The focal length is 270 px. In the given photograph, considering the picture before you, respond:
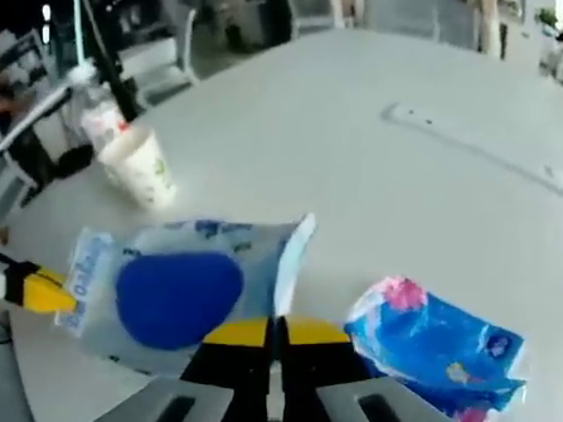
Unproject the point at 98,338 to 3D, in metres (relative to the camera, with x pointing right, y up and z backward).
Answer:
(-0.148, -0.108, -0.165)

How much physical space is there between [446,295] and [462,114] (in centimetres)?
30.5

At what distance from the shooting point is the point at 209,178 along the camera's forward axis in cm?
30.4

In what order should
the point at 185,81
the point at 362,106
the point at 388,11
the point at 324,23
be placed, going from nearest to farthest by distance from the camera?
1. the point at 362,106
2. the point at 388,11
3. the point at 185,81
4. the point at 324,23

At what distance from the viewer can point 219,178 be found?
30.1 centimetres

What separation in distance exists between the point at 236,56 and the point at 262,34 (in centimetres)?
50.0

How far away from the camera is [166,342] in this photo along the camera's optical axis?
157 mm

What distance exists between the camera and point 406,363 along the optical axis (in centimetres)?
12.6

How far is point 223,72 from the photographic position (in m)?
0.587

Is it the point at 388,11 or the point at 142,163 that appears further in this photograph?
the point at 388,11

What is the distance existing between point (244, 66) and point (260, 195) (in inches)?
18.76

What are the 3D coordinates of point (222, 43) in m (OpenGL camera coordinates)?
(-0.894, 2.595, -3.502)

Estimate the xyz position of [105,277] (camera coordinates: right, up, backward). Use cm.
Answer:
(-15.4, -6.2, -19.5)

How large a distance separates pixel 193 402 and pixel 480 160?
347mm

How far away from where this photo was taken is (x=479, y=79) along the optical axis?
409 mm

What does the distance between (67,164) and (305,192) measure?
17.65 inches

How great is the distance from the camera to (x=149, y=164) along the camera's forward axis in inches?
9.49

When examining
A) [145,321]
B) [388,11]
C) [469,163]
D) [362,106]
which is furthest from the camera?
[388,11]

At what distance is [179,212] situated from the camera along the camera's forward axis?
0.892ft

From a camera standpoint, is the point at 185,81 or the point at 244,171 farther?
the point at 185,81

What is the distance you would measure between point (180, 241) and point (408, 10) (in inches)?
41.21

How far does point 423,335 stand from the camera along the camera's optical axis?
147 mm
